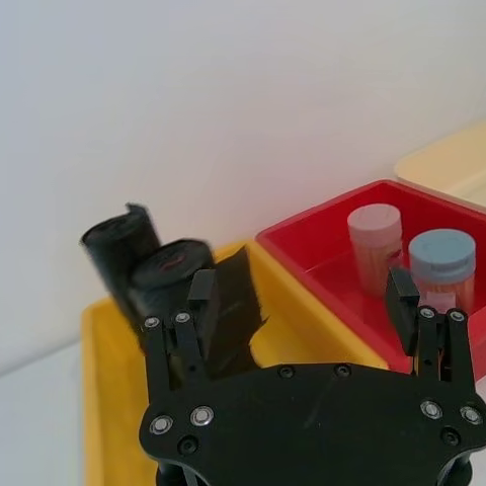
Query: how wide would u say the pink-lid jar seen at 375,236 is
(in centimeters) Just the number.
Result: 4.5
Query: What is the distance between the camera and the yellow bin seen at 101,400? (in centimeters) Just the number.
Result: 27.9
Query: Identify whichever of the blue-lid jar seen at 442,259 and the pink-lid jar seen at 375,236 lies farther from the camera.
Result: pink-lid jar
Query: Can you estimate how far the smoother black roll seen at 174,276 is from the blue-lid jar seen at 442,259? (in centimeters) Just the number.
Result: 19.5
